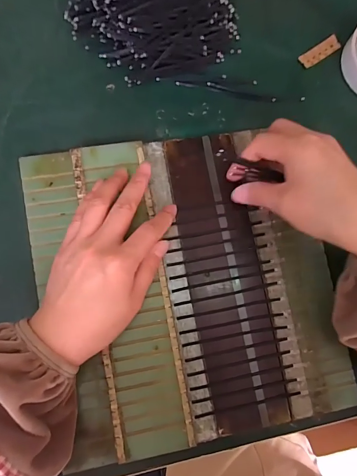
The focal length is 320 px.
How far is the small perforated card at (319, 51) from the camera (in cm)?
33.5
